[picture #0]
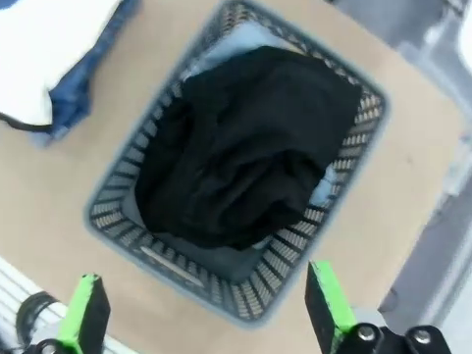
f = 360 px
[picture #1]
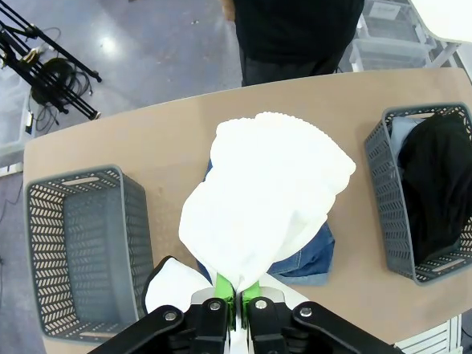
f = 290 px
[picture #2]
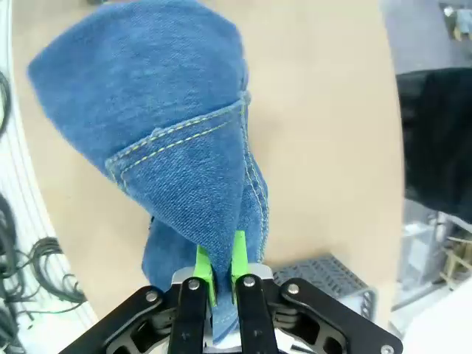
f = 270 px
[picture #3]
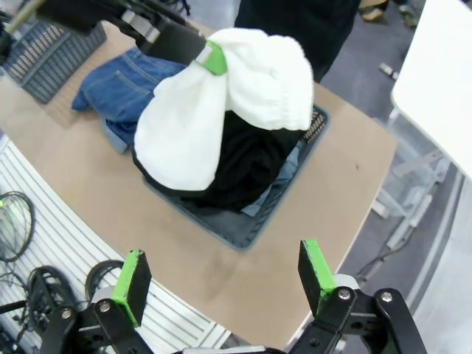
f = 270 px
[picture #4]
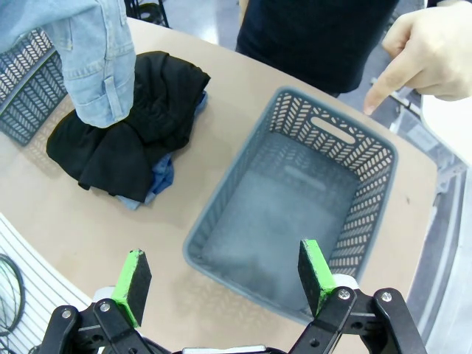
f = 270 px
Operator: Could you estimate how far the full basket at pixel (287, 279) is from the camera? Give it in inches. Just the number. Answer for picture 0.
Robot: 14.1
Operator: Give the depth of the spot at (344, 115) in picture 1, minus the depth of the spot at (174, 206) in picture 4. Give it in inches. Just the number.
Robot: 4.6
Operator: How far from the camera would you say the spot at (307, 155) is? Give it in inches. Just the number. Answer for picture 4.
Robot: 19.6
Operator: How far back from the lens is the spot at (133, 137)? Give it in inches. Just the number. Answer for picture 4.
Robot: 16.0
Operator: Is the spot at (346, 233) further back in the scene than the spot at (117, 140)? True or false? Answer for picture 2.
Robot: True.
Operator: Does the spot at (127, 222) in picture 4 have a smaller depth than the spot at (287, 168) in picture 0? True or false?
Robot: False.
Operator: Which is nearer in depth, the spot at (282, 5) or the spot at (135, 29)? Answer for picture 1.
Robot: spot at (282, 5)
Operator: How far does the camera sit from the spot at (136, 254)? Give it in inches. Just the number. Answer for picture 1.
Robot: 18.0
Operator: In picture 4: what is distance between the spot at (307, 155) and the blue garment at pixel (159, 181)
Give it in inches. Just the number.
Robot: 10.9
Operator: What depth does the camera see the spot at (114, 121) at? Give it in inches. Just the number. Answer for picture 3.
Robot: 21.6
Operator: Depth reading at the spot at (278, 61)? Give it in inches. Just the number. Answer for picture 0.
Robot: 13.5
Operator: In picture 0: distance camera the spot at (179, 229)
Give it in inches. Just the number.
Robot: 15.3
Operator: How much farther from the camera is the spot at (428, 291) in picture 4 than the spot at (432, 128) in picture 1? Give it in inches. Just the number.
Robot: 33.9
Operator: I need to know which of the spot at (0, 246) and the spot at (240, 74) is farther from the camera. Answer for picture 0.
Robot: spot at (0, 246)
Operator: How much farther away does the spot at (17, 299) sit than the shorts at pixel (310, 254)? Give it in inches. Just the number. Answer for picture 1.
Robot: 34.7
